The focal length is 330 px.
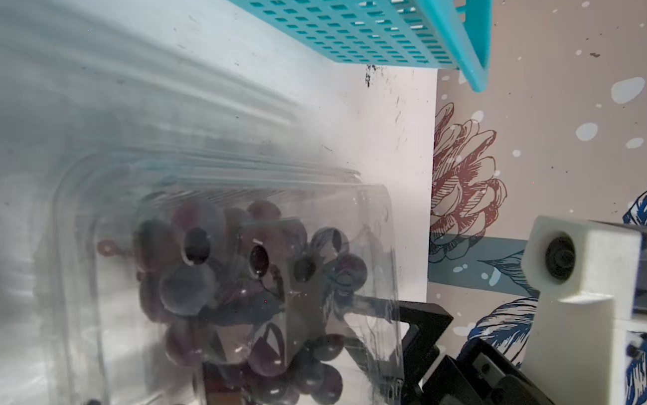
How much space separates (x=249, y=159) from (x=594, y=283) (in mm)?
165

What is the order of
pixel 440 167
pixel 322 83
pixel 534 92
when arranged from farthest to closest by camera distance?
pixel 440 167, pixel 534 92, pixel 322 83

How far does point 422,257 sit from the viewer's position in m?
0.570

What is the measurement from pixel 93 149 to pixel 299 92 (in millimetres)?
153

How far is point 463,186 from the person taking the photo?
0.638m

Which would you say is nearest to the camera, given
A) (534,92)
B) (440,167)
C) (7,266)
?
(7,266)

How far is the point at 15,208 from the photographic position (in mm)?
95

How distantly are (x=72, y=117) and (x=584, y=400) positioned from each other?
22.7 cm

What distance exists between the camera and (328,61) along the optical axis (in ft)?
0.916

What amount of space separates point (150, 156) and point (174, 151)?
1.3 centimetres

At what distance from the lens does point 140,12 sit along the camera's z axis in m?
0.134

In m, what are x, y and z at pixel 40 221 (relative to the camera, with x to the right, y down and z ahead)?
(-0.097, 0.006, 0.101)

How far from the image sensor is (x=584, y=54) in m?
0.565

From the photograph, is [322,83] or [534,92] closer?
[322,83]

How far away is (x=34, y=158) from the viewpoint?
9.9 centimetres

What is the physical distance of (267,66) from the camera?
0.210 metres

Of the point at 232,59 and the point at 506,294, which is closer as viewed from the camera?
the point at 232,59

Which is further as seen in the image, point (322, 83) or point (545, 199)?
point (545, 199)

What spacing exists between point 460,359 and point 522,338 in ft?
1.460

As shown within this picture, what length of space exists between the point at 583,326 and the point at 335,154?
190mm

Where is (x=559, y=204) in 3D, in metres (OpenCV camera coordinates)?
(0.342, 0.005, 0.566)

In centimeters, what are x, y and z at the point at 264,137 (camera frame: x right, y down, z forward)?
(-3.8, -3.8, 20.8)

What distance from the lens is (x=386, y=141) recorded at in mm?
403
